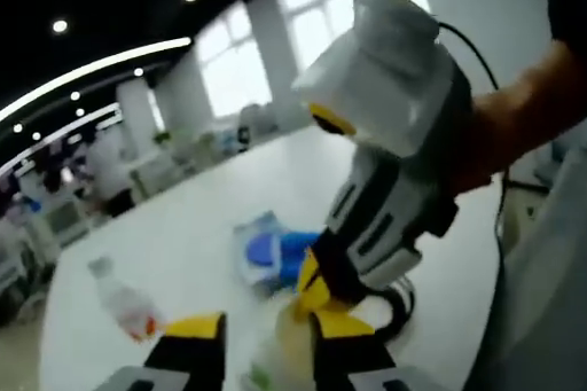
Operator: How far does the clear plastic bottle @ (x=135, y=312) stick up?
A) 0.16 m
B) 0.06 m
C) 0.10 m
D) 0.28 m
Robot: A) 0.16 m
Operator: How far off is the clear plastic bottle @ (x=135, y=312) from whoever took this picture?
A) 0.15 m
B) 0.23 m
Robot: B) 0.23 m
